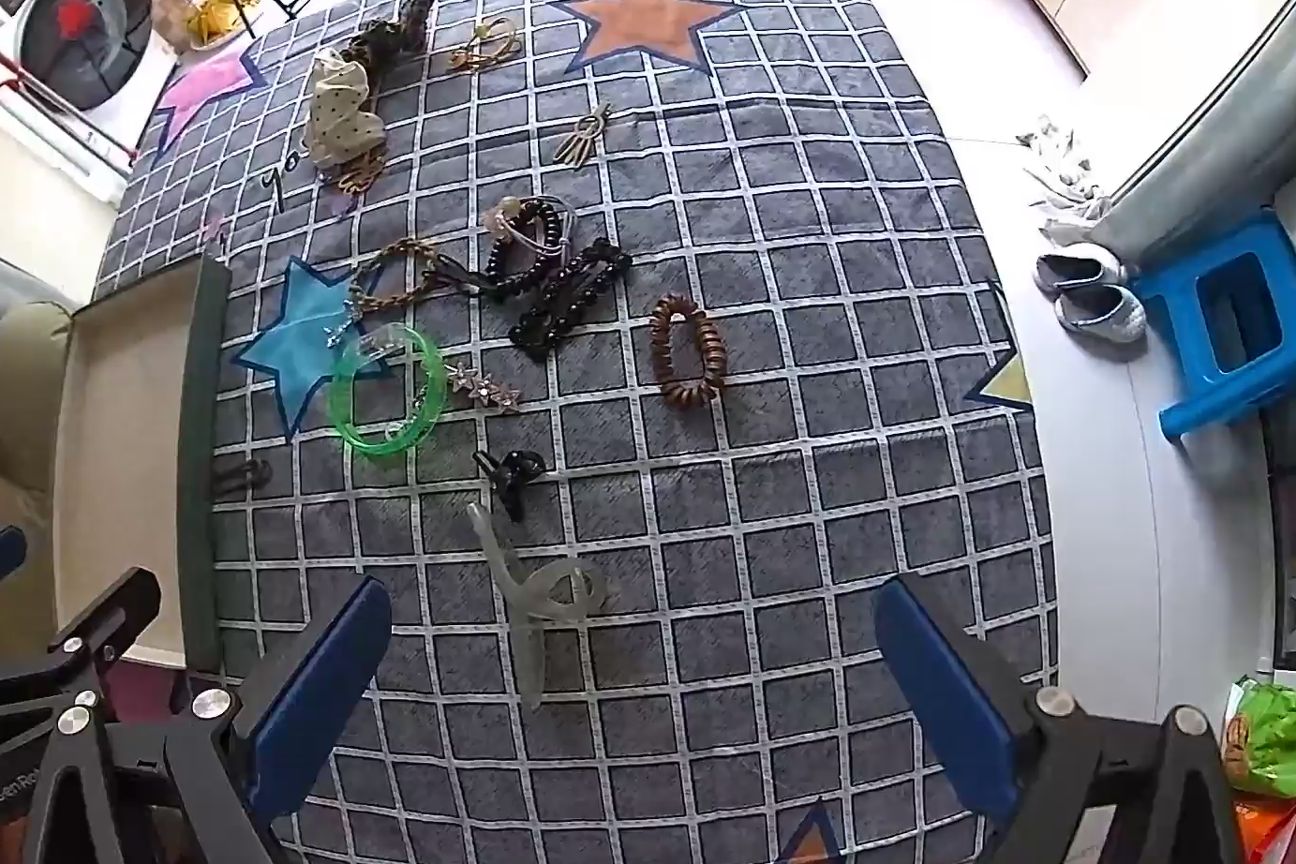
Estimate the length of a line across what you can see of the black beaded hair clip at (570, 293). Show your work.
Physical size ≈ 8.1 cm
Opposite edges: (520, 349), (614, 245)
Size in pixels = √((614 - 520)² + (349 - 245)²) = 140 px
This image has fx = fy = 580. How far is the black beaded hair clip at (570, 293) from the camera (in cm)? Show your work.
Distance from the camera = focal length × physical size / size in pixels = 580 × 8.1 / 140 = 33.6 cm
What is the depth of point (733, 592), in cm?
28.4
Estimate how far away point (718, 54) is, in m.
0.364
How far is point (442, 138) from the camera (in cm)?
36.4
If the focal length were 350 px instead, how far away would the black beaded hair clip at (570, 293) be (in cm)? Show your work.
Distance from the camera = focal length × physical size / size in pixels = 350 × 8.1 / 140 = 20.2 cm
